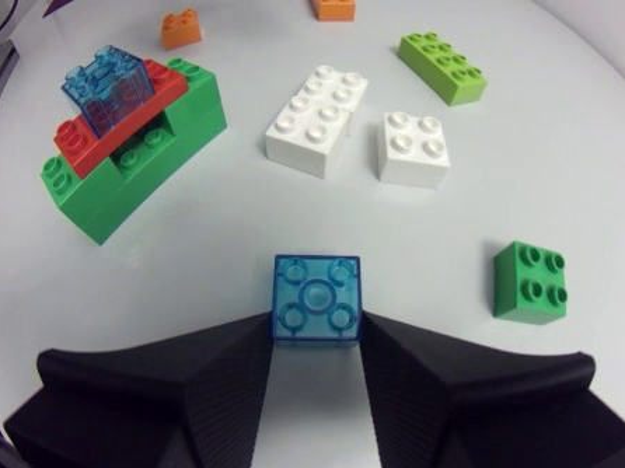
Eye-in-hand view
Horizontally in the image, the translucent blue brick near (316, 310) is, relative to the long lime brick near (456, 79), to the left.
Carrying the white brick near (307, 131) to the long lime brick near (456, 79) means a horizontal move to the right in the frame.
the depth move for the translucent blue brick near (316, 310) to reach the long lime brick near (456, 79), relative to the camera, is farther
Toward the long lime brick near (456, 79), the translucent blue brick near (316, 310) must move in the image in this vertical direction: up.
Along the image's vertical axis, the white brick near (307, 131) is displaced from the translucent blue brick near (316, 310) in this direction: up.
